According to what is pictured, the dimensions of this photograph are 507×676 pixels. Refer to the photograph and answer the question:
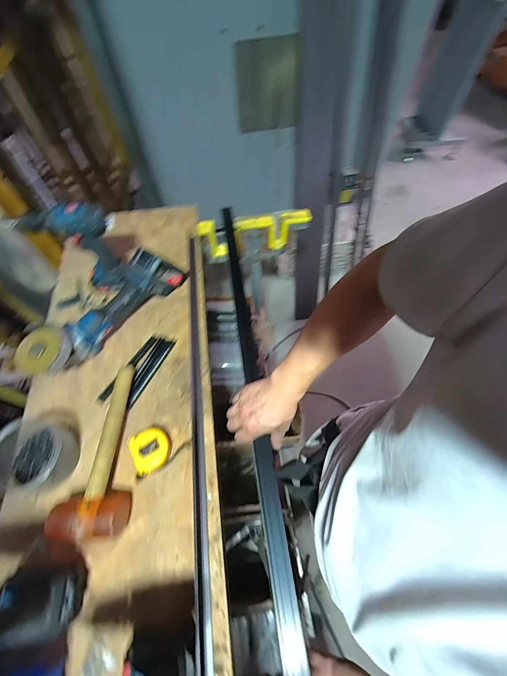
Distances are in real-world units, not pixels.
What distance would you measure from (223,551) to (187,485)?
0.117 meters

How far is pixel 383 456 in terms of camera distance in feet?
0.903

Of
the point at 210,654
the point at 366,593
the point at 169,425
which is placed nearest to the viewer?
the point at 366,593

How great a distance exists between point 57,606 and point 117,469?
0.593 ft

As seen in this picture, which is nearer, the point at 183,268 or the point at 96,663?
the point at 96,663

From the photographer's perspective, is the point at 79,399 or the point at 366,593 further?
the point at 79,399

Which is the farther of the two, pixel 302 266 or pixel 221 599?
pixel 302 266

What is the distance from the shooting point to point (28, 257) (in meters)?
0.671

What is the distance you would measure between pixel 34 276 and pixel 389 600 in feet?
2.874

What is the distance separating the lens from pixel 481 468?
0.180 metres

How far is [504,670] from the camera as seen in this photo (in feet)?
0.576

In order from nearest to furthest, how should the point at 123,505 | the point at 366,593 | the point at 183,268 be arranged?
1. the point at 366,593
2. the point at 123,505
3. the point at 183,268

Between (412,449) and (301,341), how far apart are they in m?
0.236

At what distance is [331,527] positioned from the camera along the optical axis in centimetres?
33.2

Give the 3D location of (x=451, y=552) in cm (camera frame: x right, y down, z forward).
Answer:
(13.5, 14.6, 19.6)

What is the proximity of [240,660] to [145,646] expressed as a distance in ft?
2.077

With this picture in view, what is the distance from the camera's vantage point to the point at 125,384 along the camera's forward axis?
1.859 feet

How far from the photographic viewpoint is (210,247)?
913 mm

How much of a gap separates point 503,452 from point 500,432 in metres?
0.012

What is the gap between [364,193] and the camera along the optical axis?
1.793 m

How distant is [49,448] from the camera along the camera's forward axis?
0.514m

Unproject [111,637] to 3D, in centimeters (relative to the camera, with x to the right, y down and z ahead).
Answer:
(-20.2, 42.5, 40.8)

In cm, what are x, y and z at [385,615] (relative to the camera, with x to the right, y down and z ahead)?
(11.9, 25.0, 26.0)
